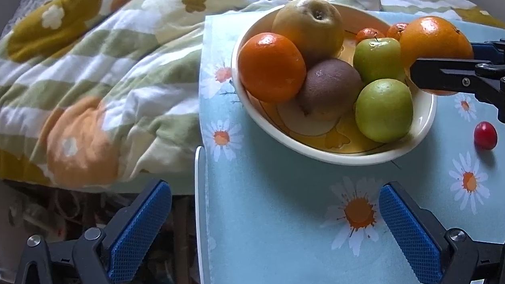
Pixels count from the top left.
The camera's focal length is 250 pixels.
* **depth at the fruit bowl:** 0.205 m.
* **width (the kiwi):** 0.046 m.
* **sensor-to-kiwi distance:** 0.194 m.
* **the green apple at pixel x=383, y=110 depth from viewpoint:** 0.171 m.
